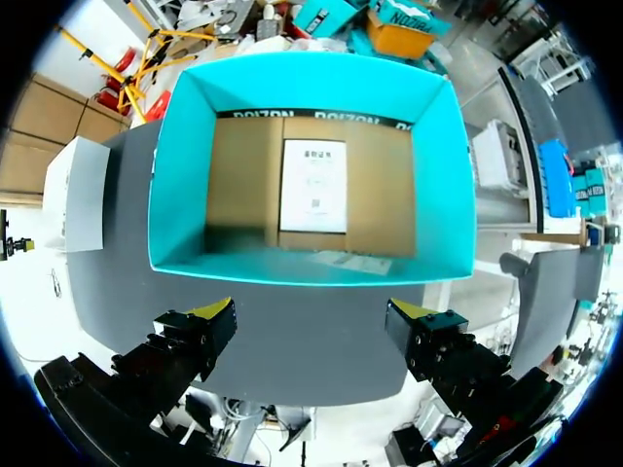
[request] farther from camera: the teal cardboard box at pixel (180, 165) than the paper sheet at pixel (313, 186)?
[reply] no
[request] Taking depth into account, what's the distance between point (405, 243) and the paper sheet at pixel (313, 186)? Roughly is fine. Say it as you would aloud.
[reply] nineteen centimetres
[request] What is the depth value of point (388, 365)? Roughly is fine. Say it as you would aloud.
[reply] thirty-five centimetres
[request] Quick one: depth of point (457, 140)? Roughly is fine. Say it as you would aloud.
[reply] twenty-one centimetres
